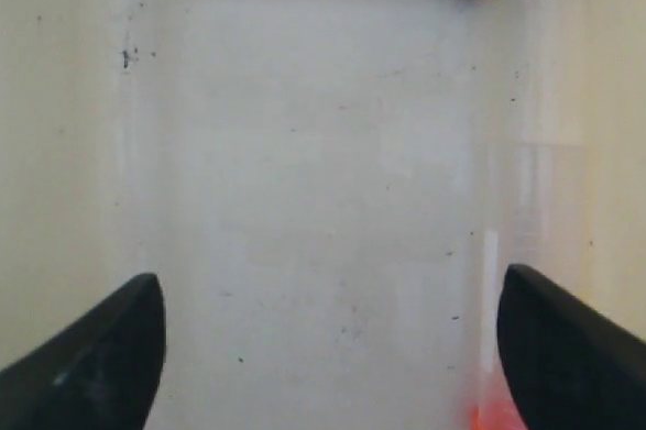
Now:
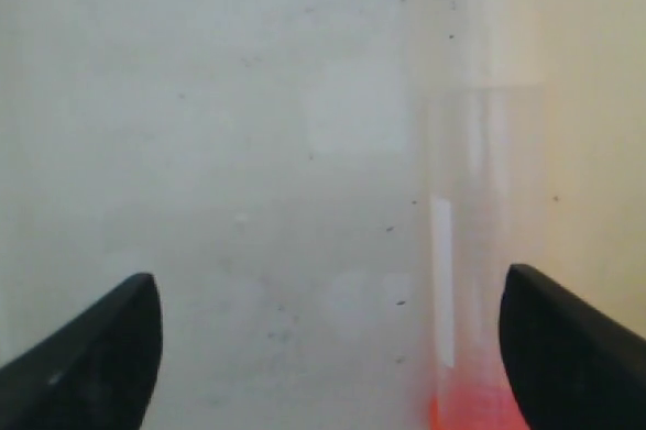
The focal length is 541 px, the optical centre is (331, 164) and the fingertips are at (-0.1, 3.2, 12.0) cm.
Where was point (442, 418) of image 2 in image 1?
[481, 418]
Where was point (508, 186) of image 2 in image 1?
[549, 225]
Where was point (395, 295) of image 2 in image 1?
[450, 310]
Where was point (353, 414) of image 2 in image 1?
[408, 409]
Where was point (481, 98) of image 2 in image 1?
[532, 151]
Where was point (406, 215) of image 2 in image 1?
[464, 243]
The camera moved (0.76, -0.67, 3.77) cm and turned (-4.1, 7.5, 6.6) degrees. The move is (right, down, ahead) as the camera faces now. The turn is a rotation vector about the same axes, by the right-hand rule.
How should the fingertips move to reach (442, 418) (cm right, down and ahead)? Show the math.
Same point in image 1: (481, 418)
Lens distortion: small
With the camera's turn undone = (481, 418) rotated by (4.1, -7.5, -6.6) degrees = (428, 352)
Disparity in y = 352 − 418 = -66 px
Pixels from centre = 352 − 164 = 188 px
Depth = (focal length × move down − pixels from centre × move ahead) ÷ disparity = (541 × (-0.67) − 188 × 3.77) ÷ (-66) = (-362.47 − 708.76) ÷ (-66) = -1071.23 ÷ (-66) = 16.2 cm
Right of the camera = (x − centre x) × depth ÷ focal length = (442 − 331) × 16.2 ÷ 541 = 3.3 cm
Down from the camera = (y − centre y) × depth ÷ focal length = (418 − 164) × 16.2 ÷ 541 = 7.6 cm
Offset = (right, down, depth) − fingertips = (3.3, 7.6, 16.2) − (-0.1, 3.2, 12.0) = (3.4, 4.4, 4.2) cm
If I closed now, would that point be between the fingertips? no
